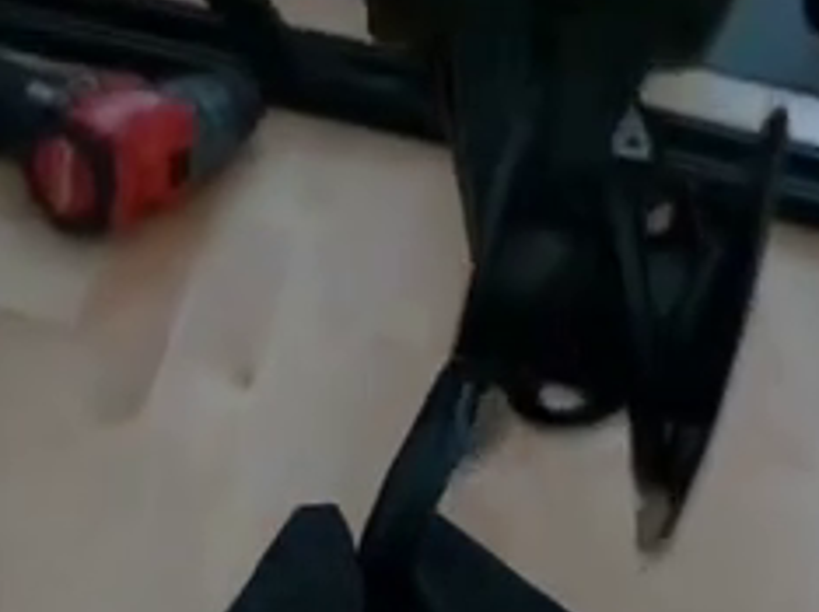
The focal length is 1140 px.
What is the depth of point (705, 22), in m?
0.195
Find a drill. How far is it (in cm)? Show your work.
Position in the image: (120, 141)
Endpoints: (68, 230), (87, 70)
Apparent span = sqrt((87 - 68)**2 + (230 - 70)**2) = 161 px
Real span ~ 7.9 cm
Distance = focal length * real span / apparent span = 1140 * 7.9 / 161 = 55.9 cm
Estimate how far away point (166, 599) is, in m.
0.410
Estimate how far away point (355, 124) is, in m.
0.682
